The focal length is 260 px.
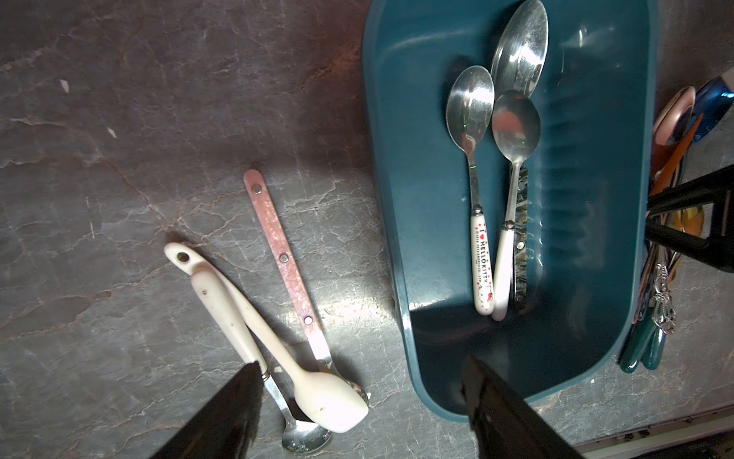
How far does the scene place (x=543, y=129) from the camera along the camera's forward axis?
0.649 feet

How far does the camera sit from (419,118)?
183 millimetres

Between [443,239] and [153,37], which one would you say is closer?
[153,37]

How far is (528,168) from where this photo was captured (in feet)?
0.675

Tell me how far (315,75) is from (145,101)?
101 mm

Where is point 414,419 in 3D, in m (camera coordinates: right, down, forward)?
(0.047, 0.165, 0.237)

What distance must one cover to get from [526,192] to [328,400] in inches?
8.14

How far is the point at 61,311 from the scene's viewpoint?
0.162 metres

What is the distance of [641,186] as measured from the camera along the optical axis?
0.154 meters

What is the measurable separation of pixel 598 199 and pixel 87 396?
370 millimetres

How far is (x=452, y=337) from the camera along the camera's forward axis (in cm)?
21.8

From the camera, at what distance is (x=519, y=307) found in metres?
0.224

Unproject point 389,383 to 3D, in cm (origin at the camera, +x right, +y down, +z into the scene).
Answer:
(2.2, 12.6, 22.4)

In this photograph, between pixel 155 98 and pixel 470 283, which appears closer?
pixel 155 98

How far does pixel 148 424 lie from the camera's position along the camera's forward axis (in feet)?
0.614

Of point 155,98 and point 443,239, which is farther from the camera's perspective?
point 443,239

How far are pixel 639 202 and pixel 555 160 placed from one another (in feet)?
0.185

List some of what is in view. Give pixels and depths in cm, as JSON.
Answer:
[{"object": "white spoon", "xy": [325, 394], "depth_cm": 18.3}, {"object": "spoons", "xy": [471, 103], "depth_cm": 17.4}]
